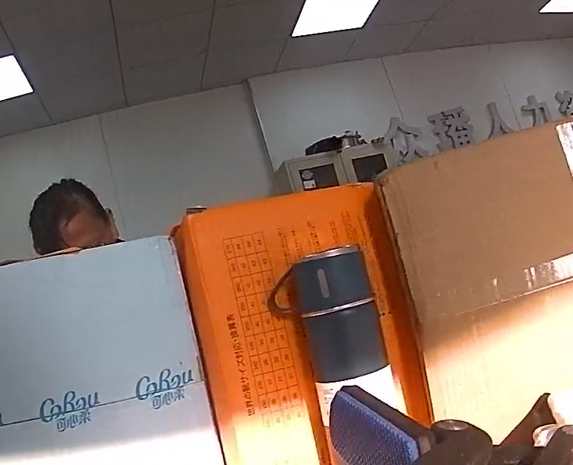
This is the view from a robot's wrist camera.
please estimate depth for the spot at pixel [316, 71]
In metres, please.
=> 4.40 m
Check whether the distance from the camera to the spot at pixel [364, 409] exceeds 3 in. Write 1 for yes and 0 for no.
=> 1
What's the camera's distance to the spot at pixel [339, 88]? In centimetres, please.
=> 441 cm
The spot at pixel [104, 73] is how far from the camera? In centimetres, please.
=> 344 cm
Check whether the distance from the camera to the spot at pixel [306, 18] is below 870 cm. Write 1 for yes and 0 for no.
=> 1
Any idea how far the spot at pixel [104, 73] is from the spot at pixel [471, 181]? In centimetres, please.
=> 338 cm
